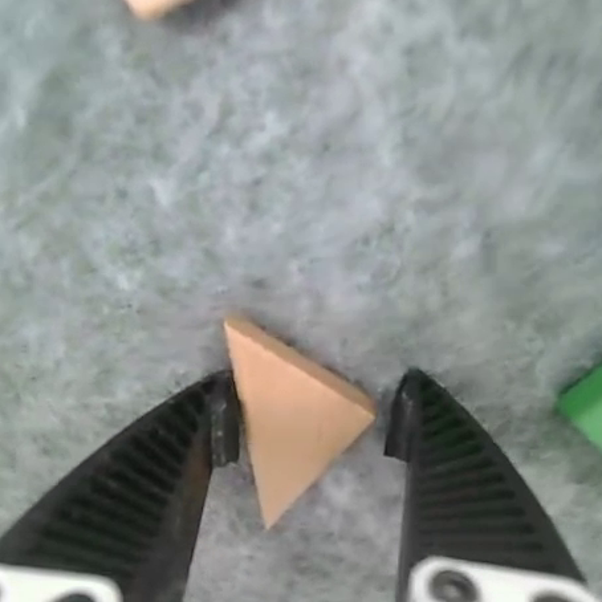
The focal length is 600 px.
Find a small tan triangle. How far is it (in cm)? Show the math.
Position in the image: (291, 415)
Edge pixels: (244, 423), (369, 398)
Size in pixels = sqrt((369 - 244)^2 + (423 - 398)^2) = 127 px
Physical size: about 2.5 cm
Depth = focal length * physical size / size in pixels = 600 * 2.5 / 127 = 11.8 cm
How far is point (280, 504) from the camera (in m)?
0.123
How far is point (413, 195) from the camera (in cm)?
10.2
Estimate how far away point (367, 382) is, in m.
0.119
